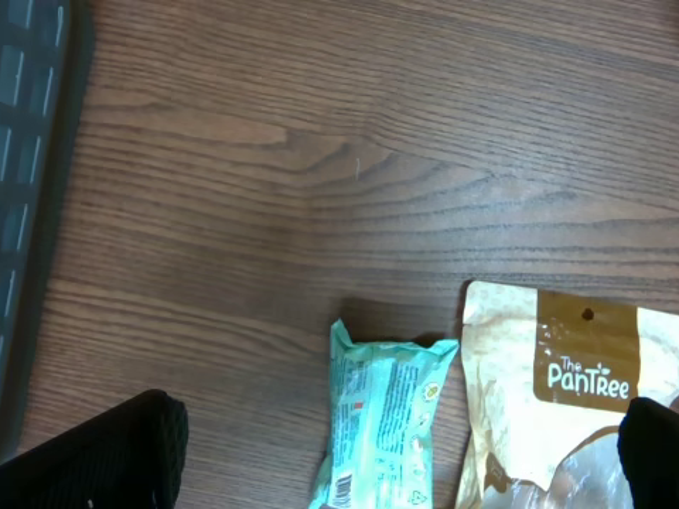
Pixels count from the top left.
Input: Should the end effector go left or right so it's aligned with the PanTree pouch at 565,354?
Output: Right, judging by the image.
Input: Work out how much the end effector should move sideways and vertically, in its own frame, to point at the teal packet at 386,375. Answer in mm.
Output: To center the teal packet at 386,375 on the tool axis, the gripper moves 7 mm to the left and 108 mm down.
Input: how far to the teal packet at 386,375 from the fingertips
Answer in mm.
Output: Roughly 175 mm.
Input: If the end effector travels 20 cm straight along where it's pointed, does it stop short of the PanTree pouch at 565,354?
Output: no
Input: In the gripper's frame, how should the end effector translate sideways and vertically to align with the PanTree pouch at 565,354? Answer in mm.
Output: It's 100 mm to the right and 101 mm down.
